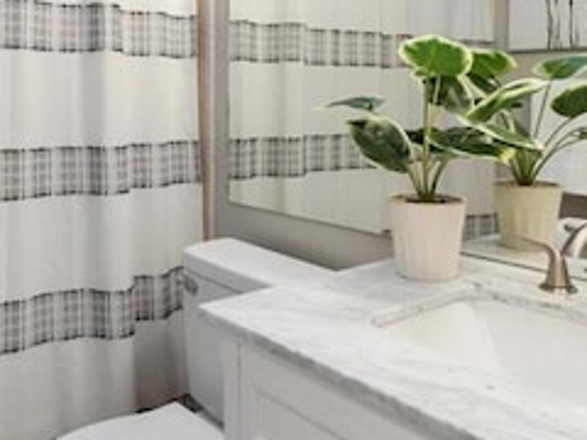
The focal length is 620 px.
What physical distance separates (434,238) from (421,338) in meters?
0.18

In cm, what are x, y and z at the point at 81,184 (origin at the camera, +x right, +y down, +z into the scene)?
(-55, -10, 156)

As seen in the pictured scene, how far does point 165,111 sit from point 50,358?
0.70m

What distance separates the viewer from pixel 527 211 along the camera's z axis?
1189mm

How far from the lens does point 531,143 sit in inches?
41.4

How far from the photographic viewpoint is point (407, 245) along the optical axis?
112 cm

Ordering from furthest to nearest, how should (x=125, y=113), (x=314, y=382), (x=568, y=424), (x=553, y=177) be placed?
(x=125, y=113), (x=553, y=177), (x=314, y=382), (x=568, y=424)

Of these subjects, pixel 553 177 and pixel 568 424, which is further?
pixel 553 177

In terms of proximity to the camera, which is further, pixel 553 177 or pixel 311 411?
pixel 553 177

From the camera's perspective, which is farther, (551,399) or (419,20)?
(419,20)

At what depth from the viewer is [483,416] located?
0.69 metres

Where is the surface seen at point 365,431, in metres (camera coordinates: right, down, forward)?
(0.08, 0.23, 0.79)

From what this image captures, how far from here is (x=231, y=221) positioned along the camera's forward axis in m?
1.79

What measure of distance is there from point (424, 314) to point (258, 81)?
2.81 ft

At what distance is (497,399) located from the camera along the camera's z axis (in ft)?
2.38

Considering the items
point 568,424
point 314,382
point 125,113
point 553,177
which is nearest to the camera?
point 568,424

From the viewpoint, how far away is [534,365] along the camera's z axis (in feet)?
3.37

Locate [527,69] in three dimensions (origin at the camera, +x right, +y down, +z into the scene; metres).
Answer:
(0.42, -0.28, 1.14)

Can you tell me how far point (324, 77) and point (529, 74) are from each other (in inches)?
20.0

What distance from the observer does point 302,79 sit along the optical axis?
1.55m

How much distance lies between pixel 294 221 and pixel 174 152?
1.33ft

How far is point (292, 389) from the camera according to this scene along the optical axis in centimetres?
88

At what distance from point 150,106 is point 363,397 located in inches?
44.3
